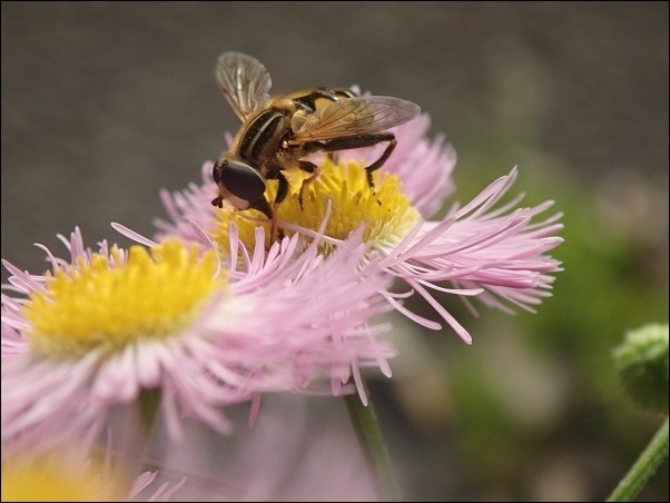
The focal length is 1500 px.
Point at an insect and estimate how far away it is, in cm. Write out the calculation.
Location: (292, 132)
Opposite edges: (216, 161), (419, 108)
Size in the image = √((419 − 216)² + (161 − 108)²) = 210 px
True size ≈ 1.2 cm
Distance from the camera = focal length × true size ÷ size in the image = 1500 × 1.2 ÷ 210 = 8.6 cm
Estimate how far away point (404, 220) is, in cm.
8.9
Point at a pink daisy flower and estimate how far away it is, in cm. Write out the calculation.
Location: (403, 228)
Opposite edges: (166, 191), (557, 262)
Size in the image = √((557 − 166)² + (262 − 191)²) = 397 px
True size ≈ 2.3 cm
Distance from the camera = focal length × true size ÷ size in the image = 1500 × 2.3 ÷ 397 = 8.7 cm
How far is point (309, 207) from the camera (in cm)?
8.5
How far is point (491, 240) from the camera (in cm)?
7.8
